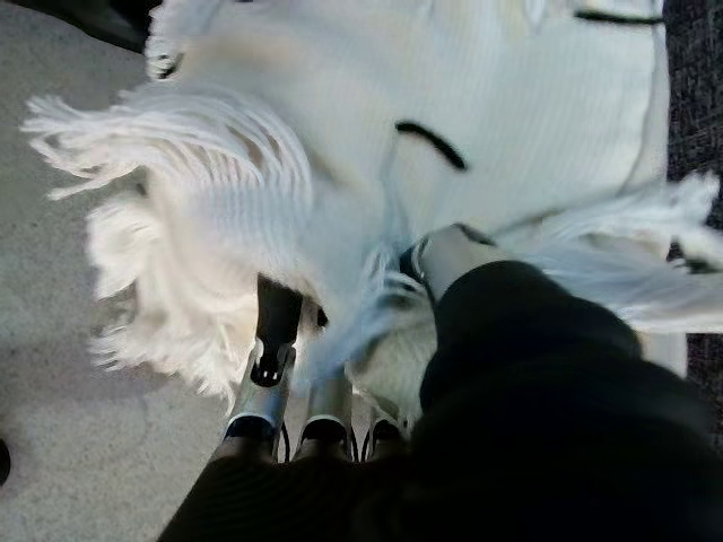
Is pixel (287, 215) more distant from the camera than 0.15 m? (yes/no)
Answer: No.
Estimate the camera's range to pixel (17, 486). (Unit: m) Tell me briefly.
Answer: Approximately 0.280 m.
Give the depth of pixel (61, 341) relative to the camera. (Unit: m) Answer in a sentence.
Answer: The depth is 0.310 m.
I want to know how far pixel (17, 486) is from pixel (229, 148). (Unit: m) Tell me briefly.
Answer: 0.382 m or so.
